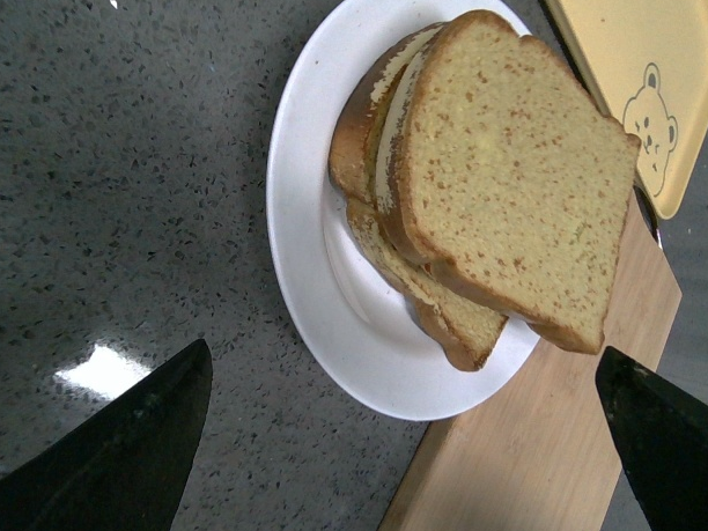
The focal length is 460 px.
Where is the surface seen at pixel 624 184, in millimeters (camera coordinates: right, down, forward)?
(118, -35, 200)

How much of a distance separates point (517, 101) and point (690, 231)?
0.381 m

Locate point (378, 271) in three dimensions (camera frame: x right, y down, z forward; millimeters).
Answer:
(10, 2, 195)

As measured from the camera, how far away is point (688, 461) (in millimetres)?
74

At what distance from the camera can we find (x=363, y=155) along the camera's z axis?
156 millimetres

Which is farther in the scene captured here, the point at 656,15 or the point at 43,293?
the point at 656,15

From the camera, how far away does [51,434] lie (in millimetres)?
138

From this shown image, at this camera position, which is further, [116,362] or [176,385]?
[116,362]

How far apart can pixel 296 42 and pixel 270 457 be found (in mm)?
162

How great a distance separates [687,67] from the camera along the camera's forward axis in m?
0.388

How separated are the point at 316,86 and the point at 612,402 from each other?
121 millimetres

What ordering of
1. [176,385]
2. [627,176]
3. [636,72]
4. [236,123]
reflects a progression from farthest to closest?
[636,72]
[627,176]
[236,123]
[176,385]

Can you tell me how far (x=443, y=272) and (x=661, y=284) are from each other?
0.300m

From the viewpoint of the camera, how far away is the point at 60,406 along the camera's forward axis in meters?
0.139

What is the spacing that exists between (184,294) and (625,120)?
0.322m

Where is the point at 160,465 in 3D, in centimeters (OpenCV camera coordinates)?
(-3.4, 3.5, 7.9)

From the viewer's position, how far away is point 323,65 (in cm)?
14.9

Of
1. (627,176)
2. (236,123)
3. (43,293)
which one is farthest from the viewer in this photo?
(627,176)

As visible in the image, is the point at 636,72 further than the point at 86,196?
Yes

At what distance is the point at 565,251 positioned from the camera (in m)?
0.182

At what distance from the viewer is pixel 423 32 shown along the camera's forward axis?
0.151 m

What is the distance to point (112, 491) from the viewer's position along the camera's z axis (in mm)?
67

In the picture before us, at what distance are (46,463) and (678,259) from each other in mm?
497
